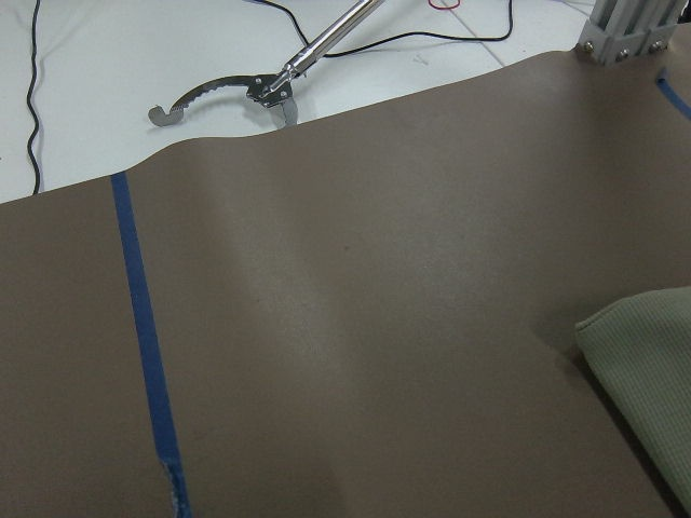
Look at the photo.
Which has the larger distance to the camera, the spot at (431, 132) or the spot at (177, 330)?
=> the spot at (431, 132)
Answer this for the image: the spot at (328, 296) closer to the camera than the spot at (384, 93)? Return a boolean.
=> true
What distance is the spot at (628, 343) from the camera at in mm? No need to be exact.
=> 255 millimeters
Does the camera see the spot at (581, 264) at a greater distance than the spot at (21, 442)? Return a boolean.
=> true
Find the real distance, not the image one, between the spot at (581, 264) and the spot at (328, 296). In mm, please. No need to be exact.
=> 148 millimeters
